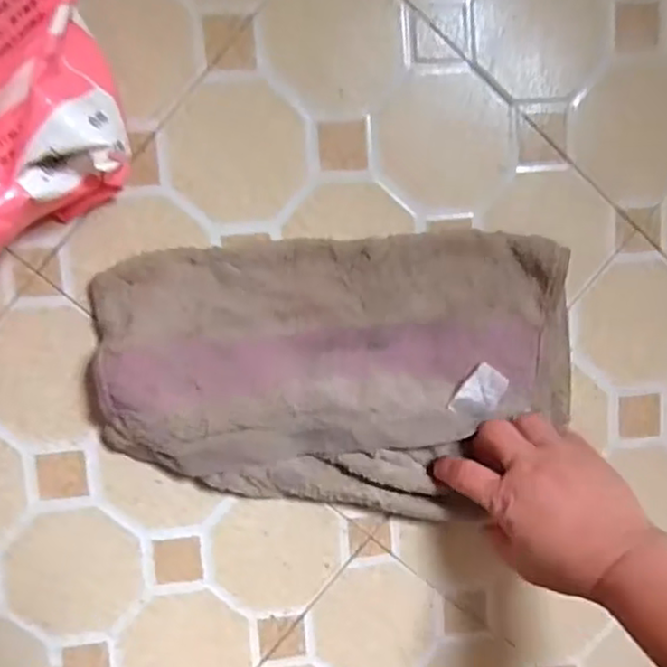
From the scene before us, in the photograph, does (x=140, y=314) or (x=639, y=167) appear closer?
(x=140, y=314)

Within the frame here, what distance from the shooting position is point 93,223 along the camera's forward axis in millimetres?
458

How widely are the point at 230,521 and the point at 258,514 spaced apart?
2.0cm

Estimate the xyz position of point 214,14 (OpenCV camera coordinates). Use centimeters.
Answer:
(-7.8, -20.8, 44.9)

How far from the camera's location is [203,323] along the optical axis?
45.2cm

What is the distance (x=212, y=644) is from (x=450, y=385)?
10.05 inches

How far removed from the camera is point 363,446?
18.50 inches

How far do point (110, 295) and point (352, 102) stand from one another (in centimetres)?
20.6

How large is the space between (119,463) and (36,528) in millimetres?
72

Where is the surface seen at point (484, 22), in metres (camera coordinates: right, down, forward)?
(0.102, -0.210, 0.465)

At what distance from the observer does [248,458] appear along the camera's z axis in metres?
0.461

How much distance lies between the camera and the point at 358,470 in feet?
1.571

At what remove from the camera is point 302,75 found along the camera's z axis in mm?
460

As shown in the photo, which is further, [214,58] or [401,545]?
[401,545]

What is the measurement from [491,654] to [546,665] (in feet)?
0.154

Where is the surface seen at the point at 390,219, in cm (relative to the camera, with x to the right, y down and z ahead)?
(4.0, -7.9, 47.8)

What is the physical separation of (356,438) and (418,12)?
0.290 m

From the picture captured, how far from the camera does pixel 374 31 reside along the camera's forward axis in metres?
0.461

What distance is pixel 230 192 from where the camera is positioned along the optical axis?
1.533 ft

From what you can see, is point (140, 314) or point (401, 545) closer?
point (140, 314)

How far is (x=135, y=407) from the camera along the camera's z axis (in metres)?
0.436
